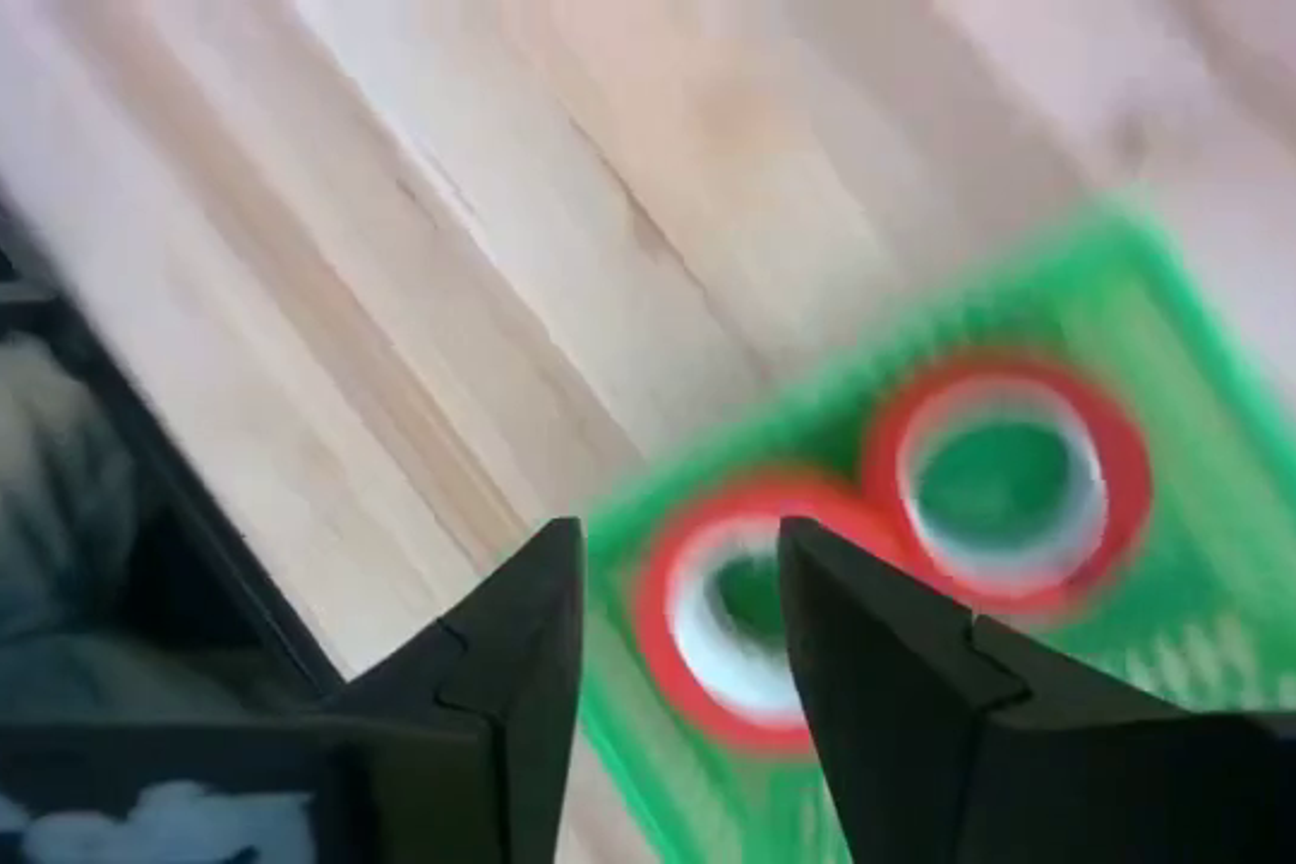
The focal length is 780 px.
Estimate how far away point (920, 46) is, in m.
0.180
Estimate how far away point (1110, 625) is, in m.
0.184
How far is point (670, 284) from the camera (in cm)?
20.8
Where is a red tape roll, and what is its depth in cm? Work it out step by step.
Location: (980, 375)
Opposite edges: (910, 382), (1105, 577)
Size in the image = √((1105 − 910)² + (577 − 382)²) = 276 px
True size ≈ 6.2 cm
Depth = focal length × true size / size in the image = 780 × 6.2 / 276 = 17.5 cm
